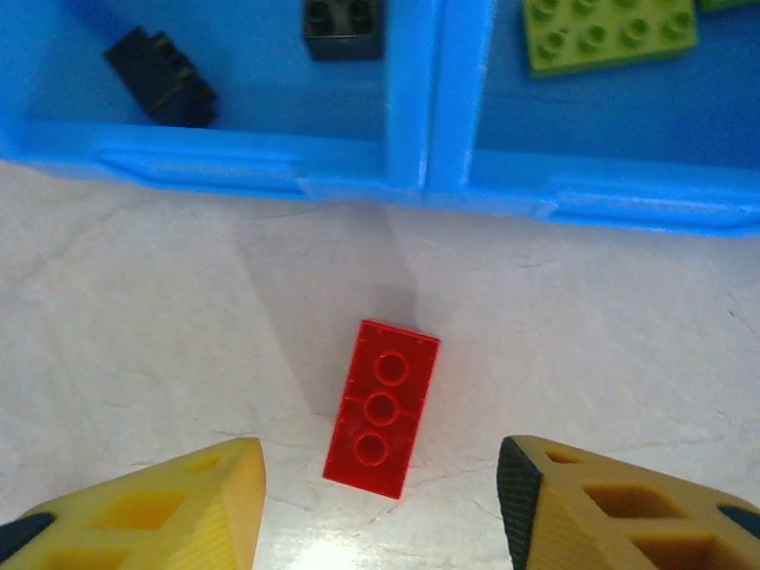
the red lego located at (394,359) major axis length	6.3 cm
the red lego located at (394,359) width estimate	3.1 cm
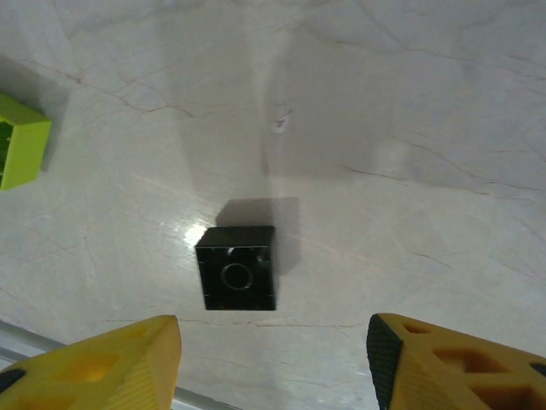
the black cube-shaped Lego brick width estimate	3.0 cm
